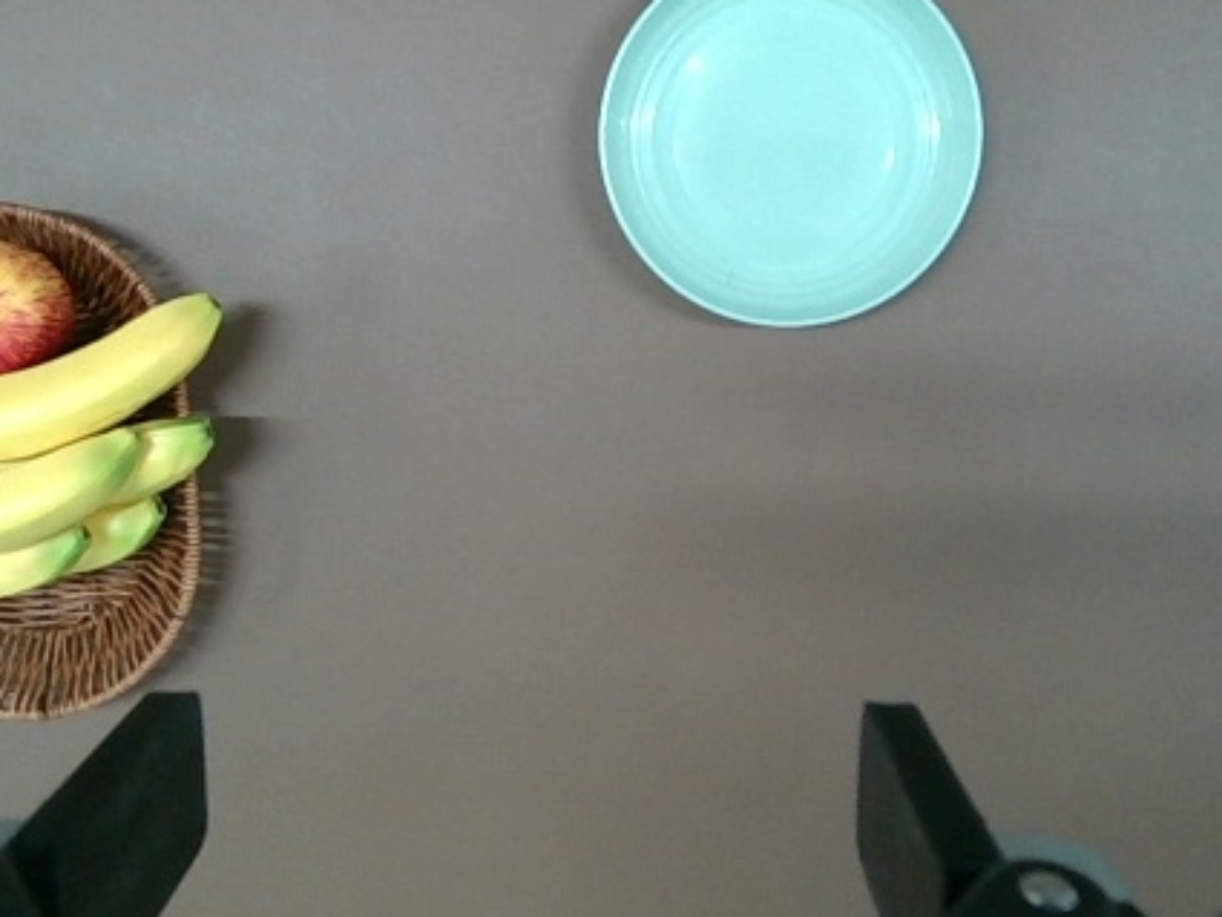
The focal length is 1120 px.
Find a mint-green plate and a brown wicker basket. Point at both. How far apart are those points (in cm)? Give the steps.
Mint-green plate: at (789, 102), depth ≈ 59.7 cm
Brown wicker basket: at (61, 648), depth ≈ 61.5 cm
Gap across the image ≈ 50.0 cm
Depth gap = 61.5 - 59.7 = 1.8 cm
Straight-line distance = sqrt(gap across the image^2 + depth gap^2) = sqrt(50.0^2 + 1.8^2) = 50.0 cm
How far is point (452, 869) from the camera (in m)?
0.636
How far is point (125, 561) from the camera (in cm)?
60.9
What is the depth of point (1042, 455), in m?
0.613
